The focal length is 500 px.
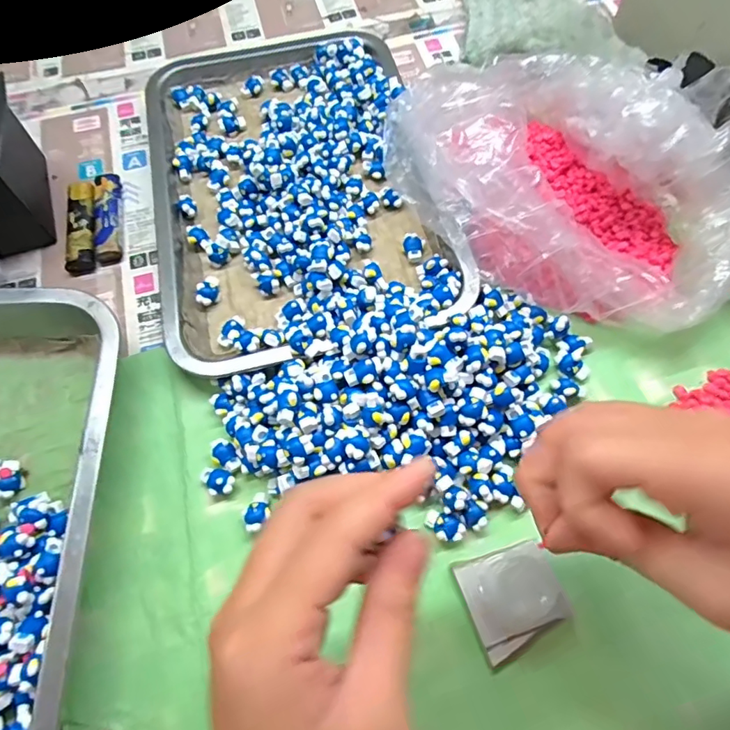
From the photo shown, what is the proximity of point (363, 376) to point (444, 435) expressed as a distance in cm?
5.9

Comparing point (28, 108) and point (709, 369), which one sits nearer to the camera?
point (709, 369)

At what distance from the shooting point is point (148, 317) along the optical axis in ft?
1.161

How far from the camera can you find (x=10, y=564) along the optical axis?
0.270 meters

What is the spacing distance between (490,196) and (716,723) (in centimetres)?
30.2

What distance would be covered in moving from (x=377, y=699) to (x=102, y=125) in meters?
0.479

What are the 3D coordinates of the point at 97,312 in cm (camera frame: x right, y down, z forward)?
(-16.5, -3.2, 30.8)

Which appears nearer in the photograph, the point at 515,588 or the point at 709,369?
the point at 515,588

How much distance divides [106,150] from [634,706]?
0.528m

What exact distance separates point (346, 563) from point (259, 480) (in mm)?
156

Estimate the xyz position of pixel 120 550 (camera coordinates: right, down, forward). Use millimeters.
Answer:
(-141, 107, 287)

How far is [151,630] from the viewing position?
26.9cm

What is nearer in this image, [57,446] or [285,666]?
[285,666]

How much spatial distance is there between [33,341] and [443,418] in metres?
0.274

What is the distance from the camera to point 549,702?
25.0 cm

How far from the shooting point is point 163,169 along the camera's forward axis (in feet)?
1.269

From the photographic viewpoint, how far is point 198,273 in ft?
1.190

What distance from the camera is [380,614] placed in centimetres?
16.5

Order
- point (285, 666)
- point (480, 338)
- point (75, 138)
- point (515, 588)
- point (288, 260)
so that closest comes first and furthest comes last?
1. point (285, 666)
2. point (515, 588)
3. point (480, 338)
4. point (288, 260)
5. point (75, 138)

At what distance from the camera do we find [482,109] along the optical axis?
0.306 metres

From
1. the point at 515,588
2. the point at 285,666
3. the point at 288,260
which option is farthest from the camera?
the point at 288,260

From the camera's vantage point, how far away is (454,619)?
26.3cm

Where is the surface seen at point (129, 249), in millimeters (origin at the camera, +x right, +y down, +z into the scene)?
(-179, -87, 378)
